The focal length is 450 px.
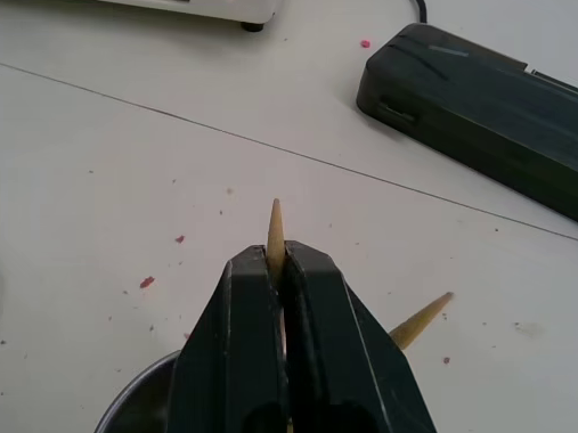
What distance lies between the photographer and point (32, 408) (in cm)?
16.0

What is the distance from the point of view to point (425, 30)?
0.950ft

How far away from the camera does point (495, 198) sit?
257mm

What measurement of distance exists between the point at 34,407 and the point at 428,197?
0.21m

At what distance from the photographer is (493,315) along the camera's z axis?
0.21 m

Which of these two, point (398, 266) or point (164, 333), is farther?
point (398, 266)

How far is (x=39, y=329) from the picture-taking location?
0.18 m

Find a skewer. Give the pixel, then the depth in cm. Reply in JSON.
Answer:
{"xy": [275, 229], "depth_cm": 10.1}

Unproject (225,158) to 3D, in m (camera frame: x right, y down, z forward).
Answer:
(-0.036, -0.033, 0.254)

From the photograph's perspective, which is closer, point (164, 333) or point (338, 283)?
point (338, 283)

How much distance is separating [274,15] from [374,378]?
1.078 feet

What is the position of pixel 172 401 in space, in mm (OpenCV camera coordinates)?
(-16, 25, 59)

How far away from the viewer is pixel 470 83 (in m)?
0.27

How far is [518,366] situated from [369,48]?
0.23m

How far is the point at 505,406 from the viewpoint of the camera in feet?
0.61

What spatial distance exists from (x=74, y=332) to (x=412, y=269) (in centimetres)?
15.6

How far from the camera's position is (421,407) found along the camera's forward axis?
61mm

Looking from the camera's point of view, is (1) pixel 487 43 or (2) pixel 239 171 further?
(1) pixel 487 43
